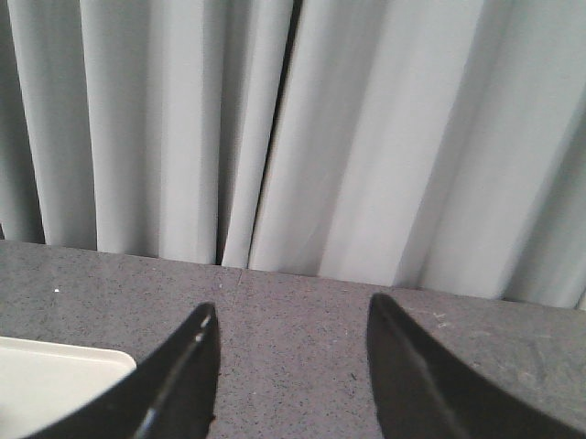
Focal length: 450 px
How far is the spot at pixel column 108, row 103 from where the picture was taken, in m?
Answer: The distance between the lens and the spot at pixel column 108, row 103 is 0.605 meters.
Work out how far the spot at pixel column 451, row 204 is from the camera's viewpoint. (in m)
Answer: The distance from the camera to the spot at pixel column 451, row 204 is 0.692 meters.
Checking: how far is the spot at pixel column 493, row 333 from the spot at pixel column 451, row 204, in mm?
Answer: A string stretched from the spot at pixel column 493, row 333 to the spot at pixel column 451, row 204 would measure 195 millimeters.
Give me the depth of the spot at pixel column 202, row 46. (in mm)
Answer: From where the picture was taken, the spot at pixel column 202, row 46 is about 548 millimeters away.
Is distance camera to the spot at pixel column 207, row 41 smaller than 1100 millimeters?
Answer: yes
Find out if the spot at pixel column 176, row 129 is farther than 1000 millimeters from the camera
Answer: no
